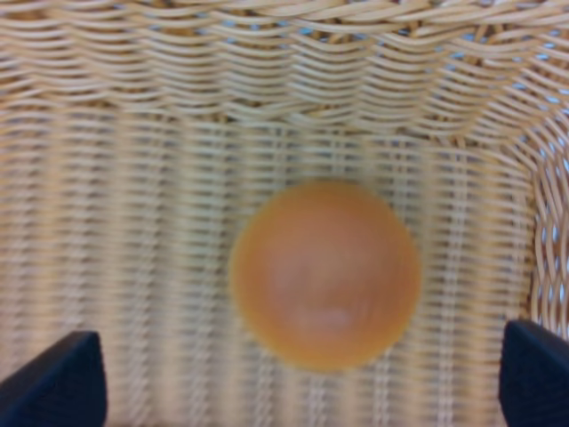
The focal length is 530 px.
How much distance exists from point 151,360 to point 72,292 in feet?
0.136

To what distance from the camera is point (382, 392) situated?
0.715 feet

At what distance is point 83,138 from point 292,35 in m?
0.097

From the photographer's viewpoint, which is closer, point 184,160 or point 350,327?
point 350,327

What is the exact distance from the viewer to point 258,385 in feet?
0.710

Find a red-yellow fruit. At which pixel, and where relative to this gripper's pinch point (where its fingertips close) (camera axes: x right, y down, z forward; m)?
(324,273), offset (0.009, -0.012, 0.053)

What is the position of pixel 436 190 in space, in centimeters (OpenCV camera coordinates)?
(6.3, -1.1, 22.3)

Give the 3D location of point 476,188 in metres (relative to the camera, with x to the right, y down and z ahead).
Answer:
(0.080, -0.012, 0.224)

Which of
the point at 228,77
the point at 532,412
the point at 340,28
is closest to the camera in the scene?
the point at 532,412

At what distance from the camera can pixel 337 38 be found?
17.2 centimetres

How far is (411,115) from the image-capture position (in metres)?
0.212

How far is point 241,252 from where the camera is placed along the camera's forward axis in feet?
0.648

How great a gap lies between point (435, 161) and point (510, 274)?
2.20 inches

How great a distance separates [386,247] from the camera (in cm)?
18.0

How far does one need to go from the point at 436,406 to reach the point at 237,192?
0.118 m

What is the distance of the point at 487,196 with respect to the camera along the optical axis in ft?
0.735

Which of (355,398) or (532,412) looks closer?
(532,412)

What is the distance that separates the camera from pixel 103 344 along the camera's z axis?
0.703 feet
